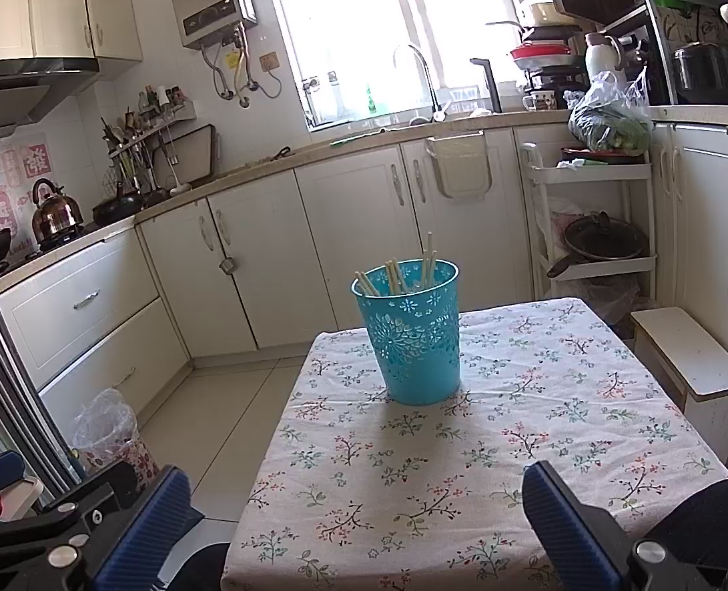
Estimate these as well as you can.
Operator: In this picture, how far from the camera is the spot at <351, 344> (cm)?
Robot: 71.2 centimetres.
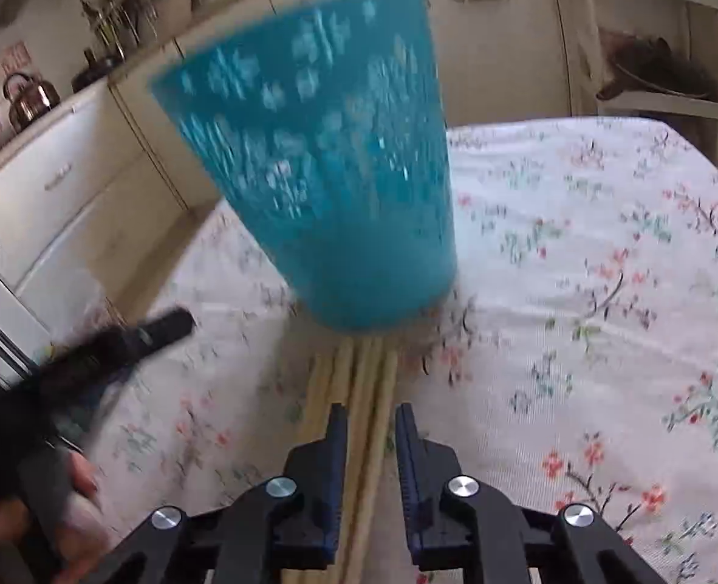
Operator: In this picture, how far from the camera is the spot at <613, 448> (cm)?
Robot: 11.3 centimetres.
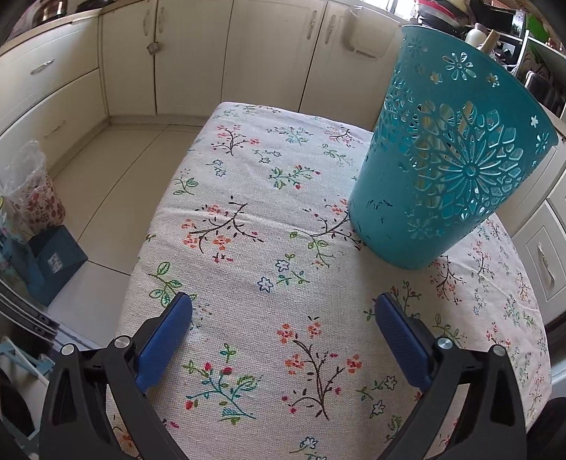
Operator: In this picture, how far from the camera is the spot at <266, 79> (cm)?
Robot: 82.6 centimetres.
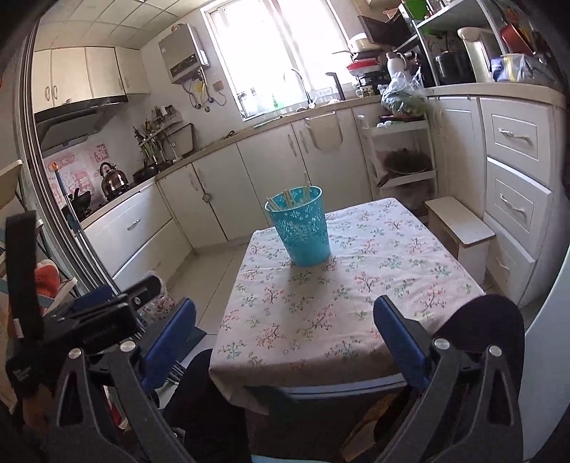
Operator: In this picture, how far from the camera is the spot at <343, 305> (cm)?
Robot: 37.8 centimetres.
